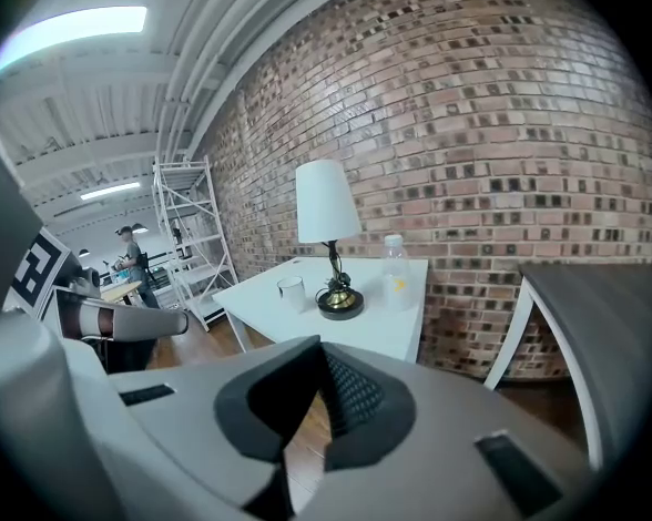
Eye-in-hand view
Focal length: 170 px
the lamp near (326, 200) further than 80 cm from cam -> no
What's farther from the viewpoint: point (254, 174) or point (440, 286)? Tell me briefly. -> Looks like point (254, 174).
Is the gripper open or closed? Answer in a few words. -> Slightly open, with a gap.
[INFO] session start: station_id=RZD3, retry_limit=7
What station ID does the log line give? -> The station ID is RZD3.
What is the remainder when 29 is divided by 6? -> The remainder is 5.
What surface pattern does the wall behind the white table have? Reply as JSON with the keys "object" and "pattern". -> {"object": "wall", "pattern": "brick"}
Quick one: depth of point (374, 165), in cm? Round it. Tell me briefly. -> It's about 66 cm away.
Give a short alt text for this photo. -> Gripper facing a lamp on a white table
